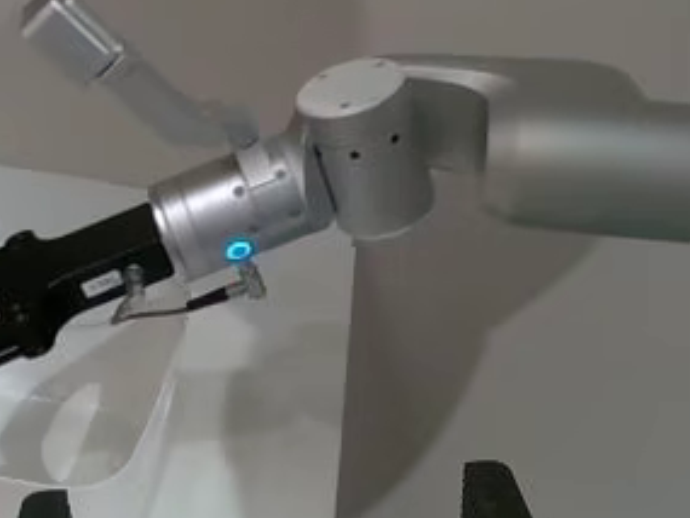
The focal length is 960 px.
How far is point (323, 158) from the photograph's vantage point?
477mm

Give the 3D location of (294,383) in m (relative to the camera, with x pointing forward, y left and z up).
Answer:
(0.704, 0.039, -0.090)

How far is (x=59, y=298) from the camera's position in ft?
1.582

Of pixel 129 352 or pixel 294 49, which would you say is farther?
pixel 294 49

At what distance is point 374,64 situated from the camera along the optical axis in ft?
1.587

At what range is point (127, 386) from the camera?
0.636m

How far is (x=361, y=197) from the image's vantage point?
1.577 feet

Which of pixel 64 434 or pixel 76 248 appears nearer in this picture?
pixel 76 248

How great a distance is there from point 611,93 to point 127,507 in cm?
57.8

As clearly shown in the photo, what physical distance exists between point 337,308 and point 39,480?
29.2 centimetres

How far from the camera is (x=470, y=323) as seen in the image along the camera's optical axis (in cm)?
100.6

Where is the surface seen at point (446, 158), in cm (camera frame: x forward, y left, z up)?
(49.2, -5.0, 5.1)

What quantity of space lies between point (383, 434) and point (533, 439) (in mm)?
161

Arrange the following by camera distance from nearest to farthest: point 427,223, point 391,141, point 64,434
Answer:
point 391,141 → point 64,434 → point 427,223

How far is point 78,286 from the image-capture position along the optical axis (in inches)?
19.16

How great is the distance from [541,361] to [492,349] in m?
0.052

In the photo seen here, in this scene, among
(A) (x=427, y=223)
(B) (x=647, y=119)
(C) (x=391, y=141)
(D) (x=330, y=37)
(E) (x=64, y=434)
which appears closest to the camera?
(B) (x=647, y=119)

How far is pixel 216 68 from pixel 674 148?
0.531m

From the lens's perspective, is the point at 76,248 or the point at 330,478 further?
the point at 330,478

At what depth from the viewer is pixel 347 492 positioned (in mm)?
1129

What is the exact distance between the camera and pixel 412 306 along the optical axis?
998 mm

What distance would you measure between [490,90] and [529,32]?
0.407 meters

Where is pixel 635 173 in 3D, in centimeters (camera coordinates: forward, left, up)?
(41.9, -12.2, 3.7)
